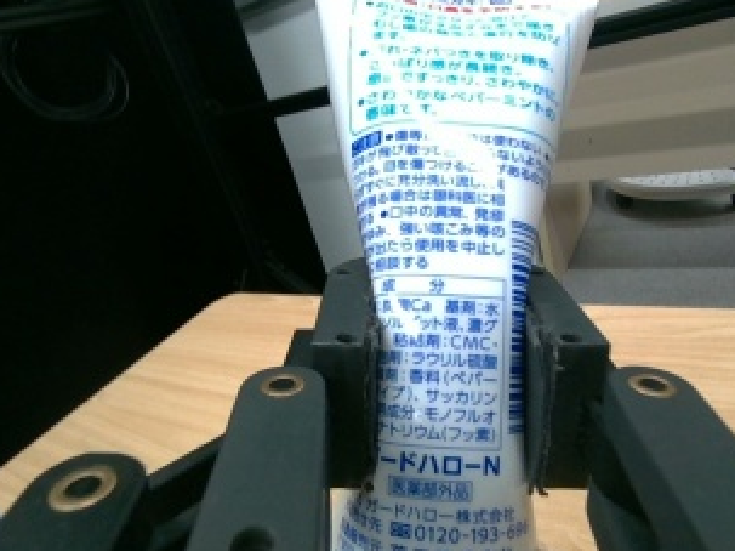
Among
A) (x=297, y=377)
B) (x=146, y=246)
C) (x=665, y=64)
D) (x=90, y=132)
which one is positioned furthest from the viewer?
(x=146, y=246)

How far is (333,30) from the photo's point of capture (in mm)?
91

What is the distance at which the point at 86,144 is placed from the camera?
1207mm

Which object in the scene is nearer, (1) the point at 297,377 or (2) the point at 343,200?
(1) the point at 297,377

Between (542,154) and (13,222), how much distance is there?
126.2 cm

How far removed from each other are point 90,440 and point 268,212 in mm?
1074

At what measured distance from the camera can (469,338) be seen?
0.081 m

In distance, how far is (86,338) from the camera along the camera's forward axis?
1222mm

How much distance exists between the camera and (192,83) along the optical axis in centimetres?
128.9

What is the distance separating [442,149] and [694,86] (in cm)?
119.0

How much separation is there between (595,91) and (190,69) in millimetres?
940

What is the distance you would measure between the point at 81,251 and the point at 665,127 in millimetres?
1307

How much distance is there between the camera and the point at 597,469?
70 mm

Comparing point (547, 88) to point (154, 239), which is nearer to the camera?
point (547, 88)

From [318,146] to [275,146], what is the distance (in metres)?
0.171

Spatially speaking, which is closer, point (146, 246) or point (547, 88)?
point (547, 88)

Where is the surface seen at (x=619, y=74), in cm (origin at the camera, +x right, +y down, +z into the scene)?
(52.9, -42.2, 107.3)

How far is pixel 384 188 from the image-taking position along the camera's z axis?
0.085m

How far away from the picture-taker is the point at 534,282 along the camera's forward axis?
92 mm

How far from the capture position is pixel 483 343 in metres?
0.081

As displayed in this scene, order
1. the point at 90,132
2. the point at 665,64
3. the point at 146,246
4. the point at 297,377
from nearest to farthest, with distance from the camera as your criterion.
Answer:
1. the point at 297,377
2. the point at 665,64
3. the point at 90,132
4. the point at 146,246

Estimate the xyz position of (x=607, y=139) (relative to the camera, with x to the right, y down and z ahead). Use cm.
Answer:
(54.1, -30.5, 115.6)

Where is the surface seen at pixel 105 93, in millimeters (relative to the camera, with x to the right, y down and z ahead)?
(-606, -423, 1239)
